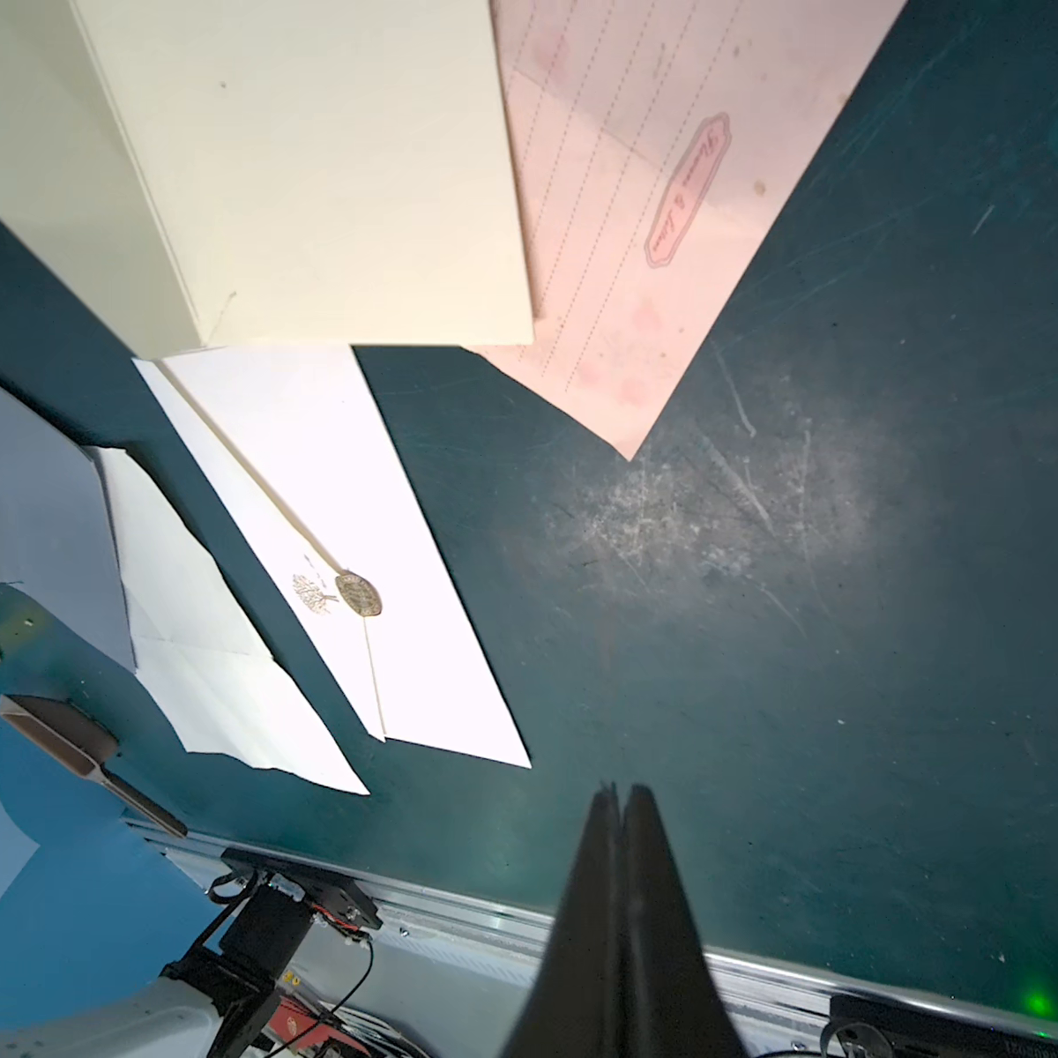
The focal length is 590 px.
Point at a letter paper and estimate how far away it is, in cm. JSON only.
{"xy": [643, 274], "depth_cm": 15.1}
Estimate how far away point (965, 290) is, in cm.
13.0
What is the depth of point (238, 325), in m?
0.210
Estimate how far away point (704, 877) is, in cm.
30.6
